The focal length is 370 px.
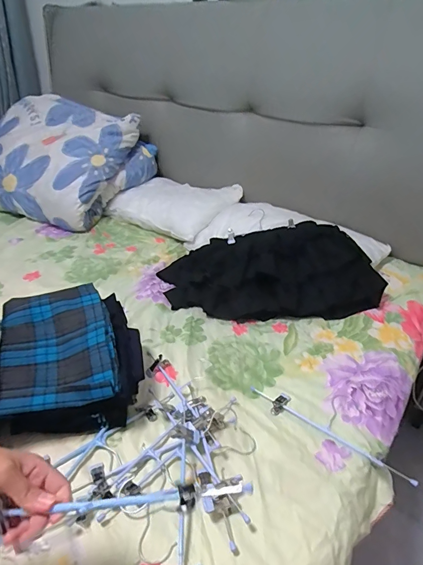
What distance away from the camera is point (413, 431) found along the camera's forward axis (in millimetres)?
1132

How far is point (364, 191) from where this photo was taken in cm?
107.8

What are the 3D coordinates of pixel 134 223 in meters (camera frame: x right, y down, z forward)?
(-0.267, -0.204, 1.296)

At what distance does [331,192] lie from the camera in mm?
1146

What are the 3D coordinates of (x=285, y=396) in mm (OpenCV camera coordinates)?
(142, 217, 713)

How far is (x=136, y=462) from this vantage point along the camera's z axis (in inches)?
23.34

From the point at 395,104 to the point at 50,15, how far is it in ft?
4.83

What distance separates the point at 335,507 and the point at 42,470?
412mm

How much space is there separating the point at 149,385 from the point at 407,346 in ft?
1.83

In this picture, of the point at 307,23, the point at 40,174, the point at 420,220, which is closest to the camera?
the point at 420,220

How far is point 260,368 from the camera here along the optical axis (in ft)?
2.54

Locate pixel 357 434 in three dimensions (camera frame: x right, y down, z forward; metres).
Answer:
(0.249, 0.259, 0.637)

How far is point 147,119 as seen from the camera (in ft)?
4.53

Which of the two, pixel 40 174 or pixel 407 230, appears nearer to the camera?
pixel 407 230

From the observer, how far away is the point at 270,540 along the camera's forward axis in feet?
1.67

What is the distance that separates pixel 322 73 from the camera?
4.148ft

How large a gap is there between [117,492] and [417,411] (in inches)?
38.27

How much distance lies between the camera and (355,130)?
1.04 meters

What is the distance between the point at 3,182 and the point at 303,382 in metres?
1.19

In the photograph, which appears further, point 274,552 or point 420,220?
point 420,220

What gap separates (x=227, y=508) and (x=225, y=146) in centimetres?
112.4

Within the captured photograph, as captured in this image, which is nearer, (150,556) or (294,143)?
(150,556)

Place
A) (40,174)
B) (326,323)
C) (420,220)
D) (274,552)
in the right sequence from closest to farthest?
(274,552) → (326,323) → (420,220) → (40,174)
